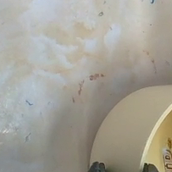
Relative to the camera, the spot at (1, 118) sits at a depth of 15 cm.
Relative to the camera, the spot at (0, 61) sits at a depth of 15 cm.
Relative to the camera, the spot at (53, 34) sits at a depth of 16 cm.
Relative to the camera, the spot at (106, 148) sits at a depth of 15 cm.
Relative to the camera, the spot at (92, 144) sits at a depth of 17 cm.
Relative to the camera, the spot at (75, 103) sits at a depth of 17 cm.
